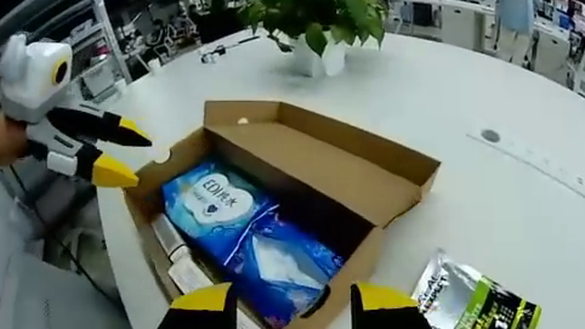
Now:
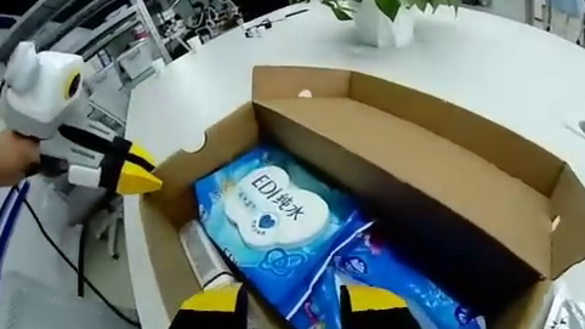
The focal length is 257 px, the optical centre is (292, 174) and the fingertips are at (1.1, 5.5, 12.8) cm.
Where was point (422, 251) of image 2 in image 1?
[311, 222]
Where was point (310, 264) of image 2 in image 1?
[238, 232]
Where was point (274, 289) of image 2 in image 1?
[215, 248]
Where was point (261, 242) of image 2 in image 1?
[208, 221]
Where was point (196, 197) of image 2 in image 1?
[163, 196]
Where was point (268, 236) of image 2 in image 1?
[213, 217]
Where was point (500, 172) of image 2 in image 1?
[385, 173]
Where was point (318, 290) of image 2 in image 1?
[243, 245]
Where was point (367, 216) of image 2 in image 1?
[276, 201]
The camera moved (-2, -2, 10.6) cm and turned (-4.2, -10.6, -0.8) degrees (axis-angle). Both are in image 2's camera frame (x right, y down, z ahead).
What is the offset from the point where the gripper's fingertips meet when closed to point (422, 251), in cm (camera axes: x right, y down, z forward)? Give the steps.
In image 1: (311, 222)
Lens distortion: too large to triangulate
Depth ≈ 14.7 cm
Right of the camera ≈ 8.6 cm
Down from the camera ≈ 5.1 cm
Offset = (right, down, depth) - fingertips = (8.6, 5.1, 14.7) - (1.1, 5.5, 12.8) = (7.5, -0.4, 1.9) cm
Between the fingers? no
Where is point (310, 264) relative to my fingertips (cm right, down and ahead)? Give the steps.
In image 1: (238, 232)
Lens distortion: small
Corrected for the turn = (238, 232) rotated by (4.2, 10.6, 0.8) degrees = (286, 211)
Disparity in y = 211 - 264 = -53 px
Pixels from centre = 211 - 174 = 37 px
Depth = (focal length * move down - pixels from centre * move ahead) / disparity = (257 * (-2) - 37 * 10.6) / (-53) = (-514 - 392.2) / (-53) = -906.2 / (-53) = 17.1 cm
Right of the camera ≈ 1.2 cm
Down from the camera ≈ 6.3 cm
Offset = (right, down, depth) - fingertips = (1.2, 6.3, 17.1) - (1.1, 5.5, 12.8) = (0.1, 0.8, 4.3) cm
Between the fingers? no
